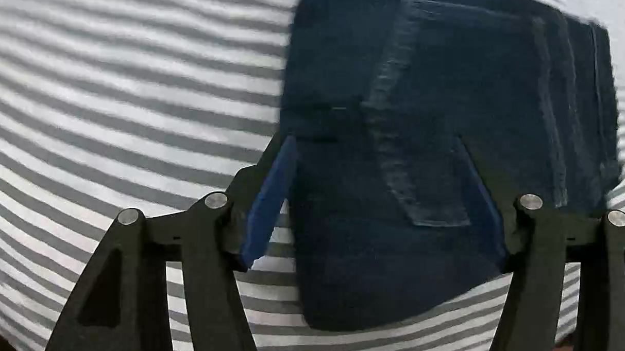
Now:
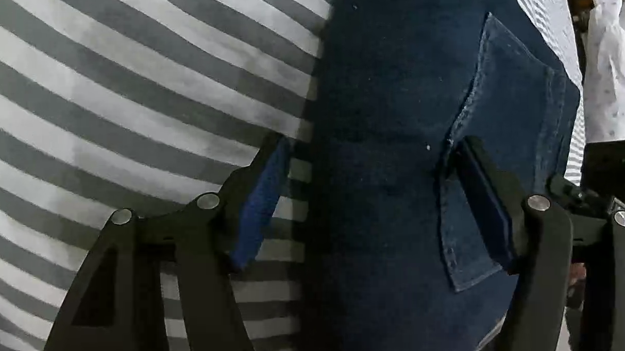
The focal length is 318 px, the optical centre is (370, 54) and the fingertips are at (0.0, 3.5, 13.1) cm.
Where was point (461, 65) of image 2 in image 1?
[362, 47]
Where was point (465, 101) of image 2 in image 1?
[380, 72]
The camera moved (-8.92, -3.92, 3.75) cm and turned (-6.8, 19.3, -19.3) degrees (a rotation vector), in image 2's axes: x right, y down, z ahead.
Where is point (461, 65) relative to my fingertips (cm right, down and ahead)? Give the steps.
Same point in image 1: (362, 47)
Lens distortion: small
Corrected for the turn = (362, 47) rotated by (6.8, -19.3, 19.3) degrees = (261, -14)
Shift in x = 261 - 461 = -200 px
Pixels from centre = 261 - 370 = -109 px
Depth = (focal length · move right - pixels from centre · move ahead) / shift = (318 · (-8.92) - (-109) · 3.75) / (-200) = (-2836.56 - (-408.75)) / (-200) = -2427.81 / (-200) = 12.1 cm
Right of the camera = (x - centre x) · depth / focal length = (461 - 370) · 12.1 / 318 = 3.5 cm
Down from the camera = (y - centre y) · depth / focal length = (65 - 54) · 12.1 / 318 = 0.4 cm
Offset = (right, down, depth) - fingertips = (3.5, 0.4, 12.1) - (0.0, 3.5, 13.1) = (3.5, -3.1, -1.0) cm
Between the fingers? no
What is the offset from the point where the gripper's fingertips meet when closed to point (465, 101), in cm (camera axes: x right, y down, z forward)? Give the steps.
Same point in image 1: (380, 72)
Lens distortion: small
Corrected for the turn = (380, 72) rotated by (6.8, -19.3, 19.3) degrees = (271, 18)
Shift in x = 271 - 465 = -194 px
Pixels from centre = 271 - 370 = -99 px
Depth = (focal length · move right - pixels from centre · move ahead) / shift = (318 · (-8.92) - (-99) · 3.75) / (-194) = (-2836.56 - (-371.25)) / (-194) = -2465.31 / (-194) = 12.7 cm
Right of the camera ≈ 3.9 cm
Down from the camera ≈ 2.0 cm
Offset = (right, down, depth) - fingertips = (3.9, 2.0, 12.7) - (0.0, 3.5, 13.1) = (3.9, -1.5, -0.4) cm
Between the fingers? maybe
